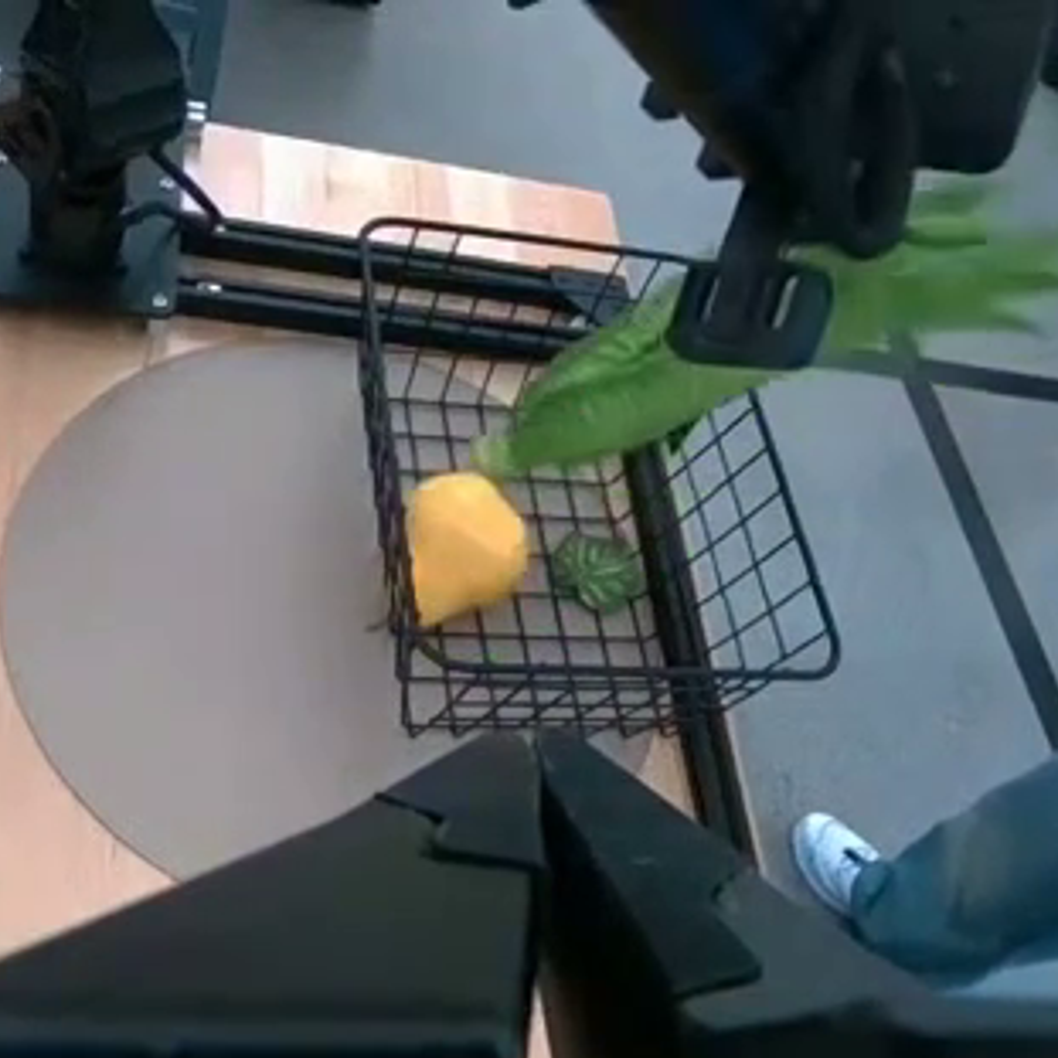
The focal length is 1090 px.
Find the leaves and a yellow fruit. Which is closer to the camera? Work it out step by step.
Leaves: pixel (971, 253), depth ≈ 41.1 cm
Yellow fruit: pixel (467, 542), depth ≈ 59.0 cm
Comparison: 41.1 < 59.0
Answer: leaves
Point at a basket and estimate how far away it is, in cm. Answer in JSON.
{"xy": [576, 511], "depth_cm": 70.7}
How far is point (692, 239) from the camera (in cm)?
231.5
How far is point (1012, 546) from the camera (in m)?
2.080
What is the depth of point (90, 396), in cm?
65.6
